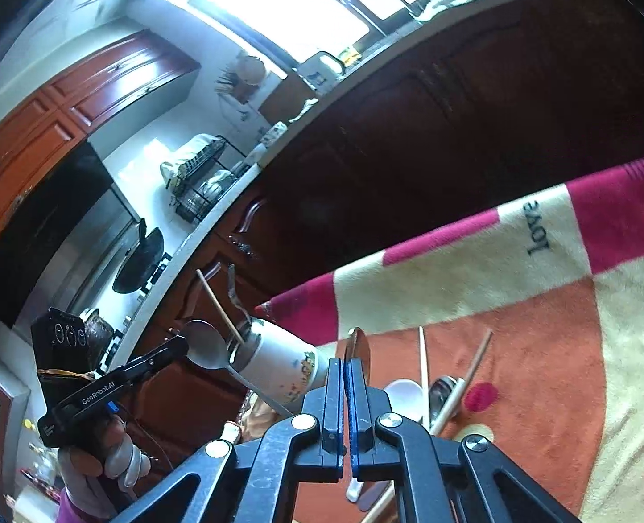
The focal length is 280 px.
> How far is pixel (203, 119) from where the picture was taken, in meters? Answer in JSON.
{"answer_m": 1.665}
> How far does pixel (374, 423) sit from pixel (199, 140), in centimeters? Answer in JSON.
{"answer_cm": 172.0}
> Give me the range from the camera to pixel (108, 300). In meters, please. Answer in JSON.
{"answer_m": 1.050}
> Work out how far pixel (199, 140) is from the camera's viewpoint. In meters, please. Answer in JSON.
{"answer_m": 1.412}
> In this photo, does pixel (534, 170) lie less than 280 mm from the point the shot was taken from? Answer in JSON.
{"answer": false}
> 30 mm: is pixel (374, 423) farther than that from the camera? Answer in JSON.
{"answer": true}
